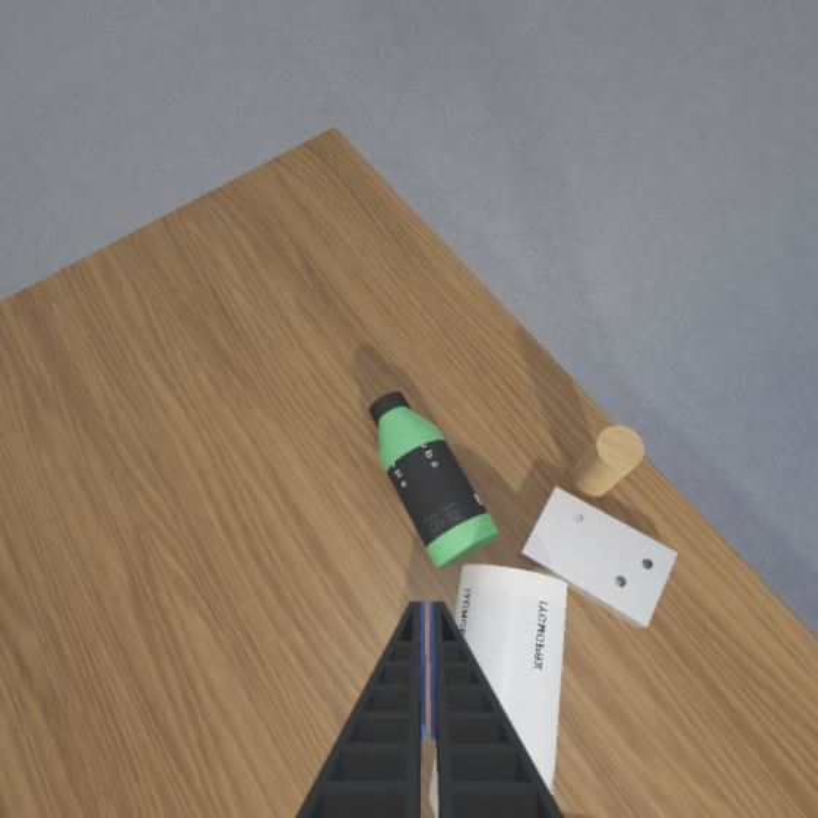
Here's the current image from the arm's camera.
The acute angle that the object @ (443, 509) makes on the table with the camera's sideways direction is 62 deg.
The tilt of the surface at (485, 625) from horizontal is 29 deg.
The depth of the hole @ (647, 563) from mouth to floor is 1.5 centimeters.
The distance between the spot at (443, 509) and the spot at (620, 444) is 12.2 centimeters.
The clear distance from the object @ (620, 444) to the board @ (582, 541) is 1.0 centimeters.
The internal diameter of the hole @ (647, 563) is 0.8 centimeters.
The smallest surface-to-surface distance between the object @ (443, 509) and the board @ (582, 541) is 1.9 centimeters.
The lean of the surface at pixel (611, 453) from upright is 89 deg.
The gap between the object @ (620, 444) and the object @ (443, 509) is 7.2 centimeters.
